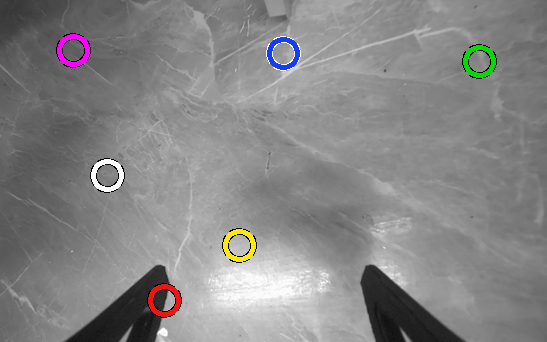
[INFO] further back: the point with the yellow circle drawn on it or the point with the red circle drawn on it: the point with the yellow circle drawn on it
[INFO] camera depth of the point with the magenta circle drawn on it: 21 cm
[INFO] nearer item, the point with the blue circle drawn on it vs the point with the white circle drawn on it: the point with the blue circle drawn on it
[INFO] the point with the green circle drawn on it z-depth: 12 cm
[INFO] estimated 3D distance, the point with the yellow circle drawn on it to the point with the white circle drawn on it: 15 cm
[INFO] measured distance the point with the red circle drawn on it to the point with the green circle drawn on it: 22 cm
